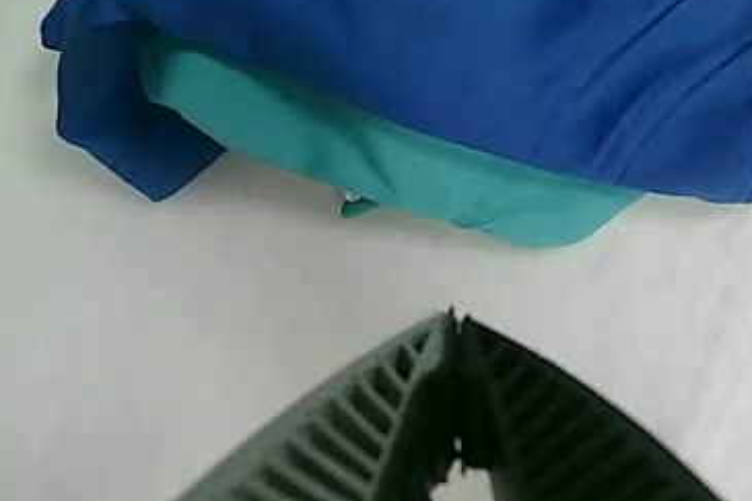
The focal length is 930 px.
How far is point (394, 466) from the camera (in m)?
0.10
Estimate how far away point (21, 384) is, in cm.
33.4
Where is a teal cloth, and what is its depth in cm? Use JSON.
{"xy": [270, 118], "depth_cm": 26.5}
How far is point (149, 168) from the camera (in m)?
0.31
